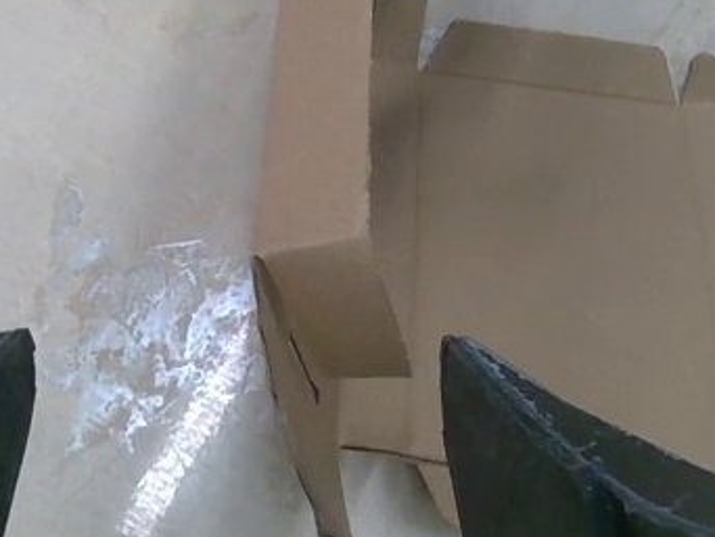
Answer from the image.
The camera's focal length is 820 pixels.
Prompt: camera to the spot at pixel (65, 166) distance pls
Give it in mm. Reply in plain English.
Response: It's roughly 357 millimeters from the lens.

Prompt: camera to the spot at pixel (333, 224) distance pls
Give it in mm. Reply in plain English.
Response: It's roughly 202 millimeters from the lens.

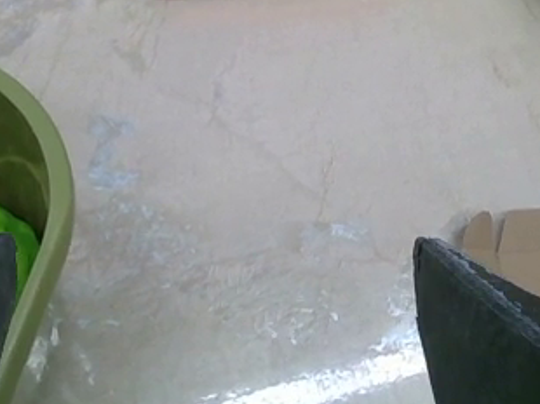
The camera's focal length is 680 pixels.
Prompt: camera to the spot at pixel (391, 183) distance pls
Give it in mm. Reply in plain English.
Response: It's roughly 470 millimeters from the lens.

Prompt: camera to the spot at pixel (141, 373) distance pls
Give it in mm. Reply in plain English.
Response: It's roughly 394 millimeters from the lens.

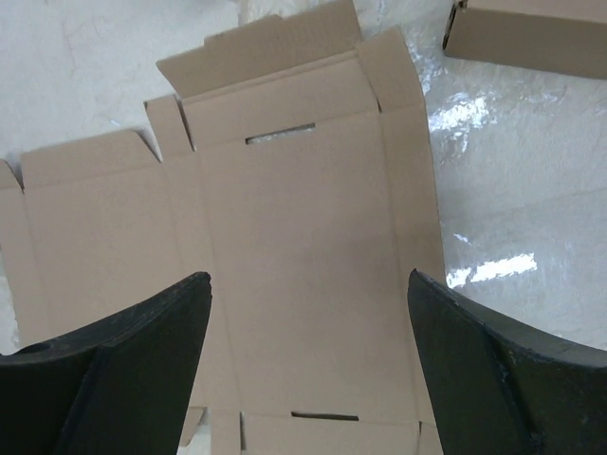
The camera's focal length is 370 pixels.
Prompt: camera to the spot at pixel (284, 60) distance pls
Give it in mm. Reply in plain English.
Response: It's roughly 235 millimeters from the lens.

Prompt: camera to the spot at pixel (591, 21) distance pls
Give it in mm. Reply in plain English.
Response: It's roughly 146 millimeters from the lens.

